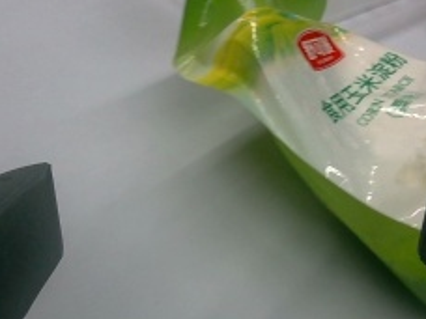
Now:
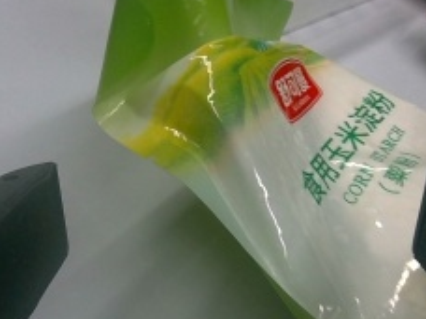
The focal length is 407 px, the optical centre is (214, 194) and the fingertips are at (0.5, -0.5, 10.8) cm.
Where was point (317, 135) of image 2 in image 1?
[338, 82]
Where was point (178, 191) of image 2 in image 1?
[238, 133]
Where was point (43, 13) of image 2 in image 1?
[133, 23]
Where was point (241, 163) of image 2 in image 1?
[272, 85]
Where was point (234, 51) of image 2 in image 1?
[267, 16]
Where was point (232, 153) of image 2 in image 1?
[266, 79]
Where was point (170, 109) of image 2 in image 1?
[225, 57]
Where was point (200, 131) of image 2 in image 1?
[245, 69]
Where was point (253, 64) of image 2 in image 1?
[282, 27]
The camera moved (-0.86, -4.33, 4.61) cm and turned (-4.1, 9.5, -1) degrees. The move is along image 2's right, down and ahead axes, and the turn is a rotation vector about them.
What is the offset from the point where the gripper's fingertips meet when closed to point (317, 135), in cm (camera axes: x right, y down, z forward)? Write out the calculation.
Same point in image 1: (338, 82)
Lens distortion: small
Without the rotation = (338, 82) rotated by (4.1, -9.5, 1) degrees = (271, 56)
Disparity in y = 56 - 135 = -79 px
Pixels from centre = 56 - 194 = -138 px
Depth = (focal length * move down - pixels from centre * move ahead) / disparity = (407 * (-4.33) - (-138) * 4.61) / (-79) = (-1762.31 - (-636.18)) / (-79) = -1126.13 / (-79) = 14.3 cm
Right of the camera = (x - centre x) * depth / focal length = (317 - 214) * 14.3 / 407 = 3.6 cm
Down from the camera = (y - centre y) * depth / focal length = (135 - 194) * 14.3 / 407 = -2.1 cm
From the fingertips = (right, down, depth) - fingertips = (3.6, -2.1, 14.3) - (0.5, -0.5, 10.8) = (3.1, -1.6, 3.5) cm
Between the fingers? no
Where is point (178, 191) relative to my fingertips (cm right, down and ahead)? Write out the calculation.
Same point in image 1: (238, 133)
Lens distortion: small
Without the rotation = (238, 133) rotated by (4.1, -9.5, 1) degrees = (172, 102)
Disparity in y = 102 - 191 = -89 px
Pixels from centre = 102 - 194 = -92 px
Depth = (focal length * move down - pixels from centre * move ahead) / disparity = (407 * (-4.33) - (-92) * 4.61) / (-89) = (-1762.31 - (-424.12)) / (-89) = -1338.19 / (-89) = 15.0 cm
Right of the camera = (x - centre x) * depth / focal length = (178 - 214) * 15.0 / 407 = -1.3 cm
Down from the camera = (y - centre y) * depth / focal length = (191 - 194) * 15.0 / 407 = -0.1 cm
From the fingertips = (right, down, depth) - fingertips = (-1.3, -0.1, 15.0) - (0.5, -0.5, 10.8) = (-1.8, 0.4, 4.2) cm
Between the fingers? no
